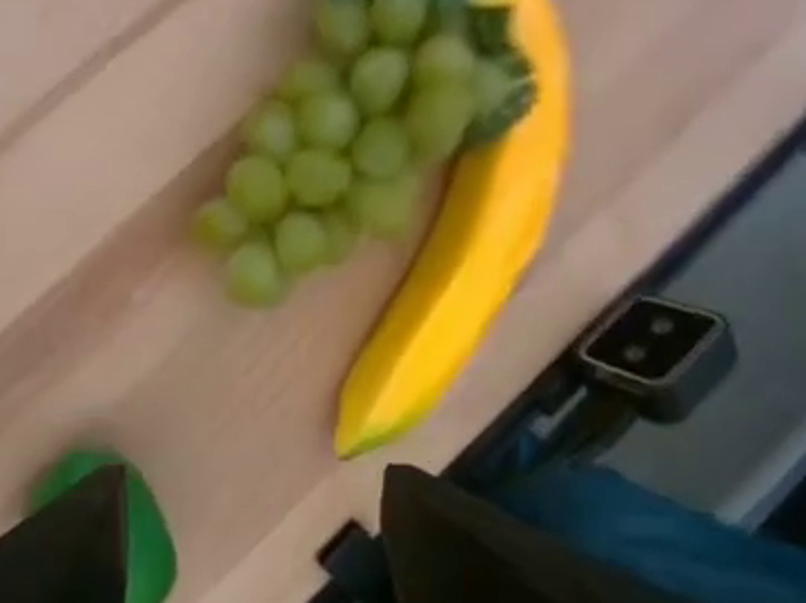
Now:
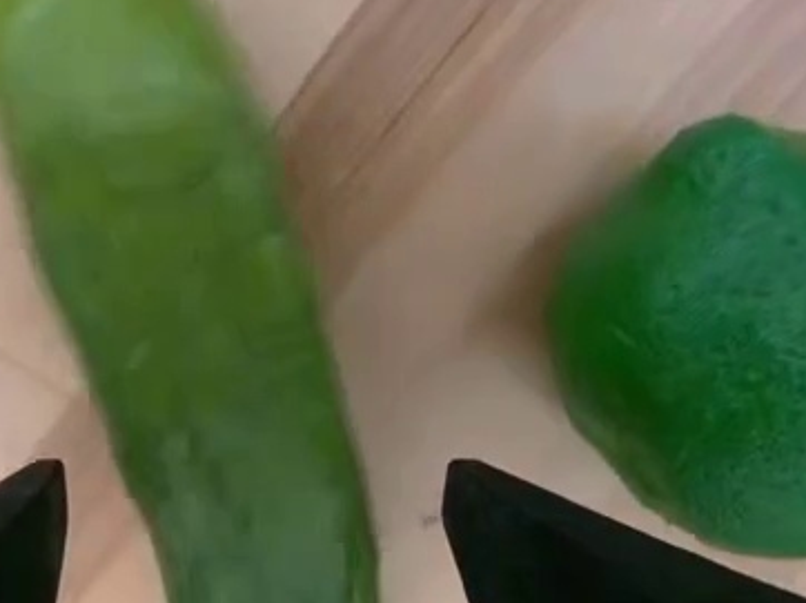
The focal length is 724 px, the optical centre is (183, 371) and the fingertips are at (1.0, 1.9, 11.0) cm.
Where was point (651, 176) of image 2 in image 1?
[65, 466]
